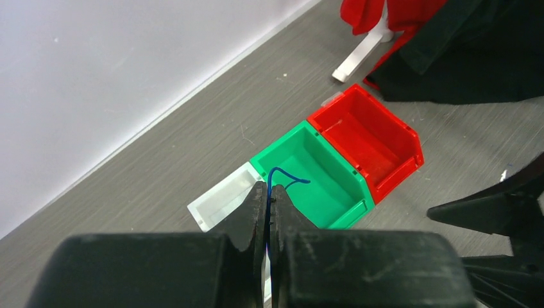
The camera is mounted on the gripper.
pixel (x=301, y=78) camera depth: 61.1 cm
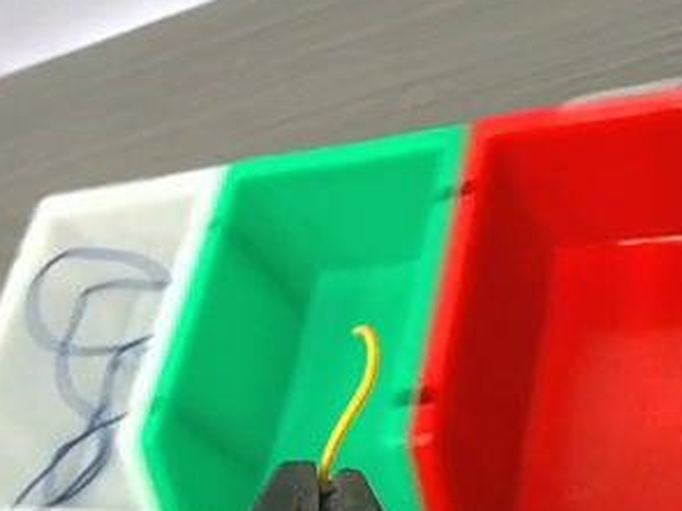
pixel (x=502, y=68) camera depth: 53.5 cm
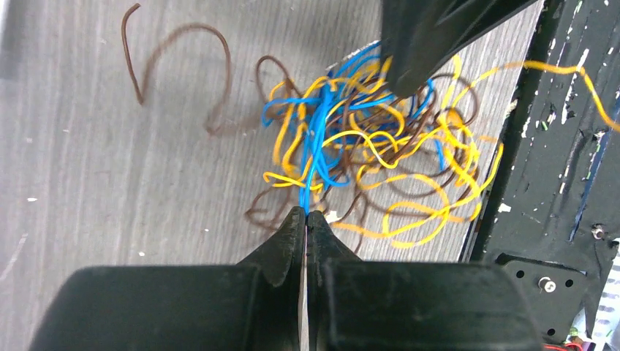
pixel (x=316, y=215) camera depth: 13.5 cm
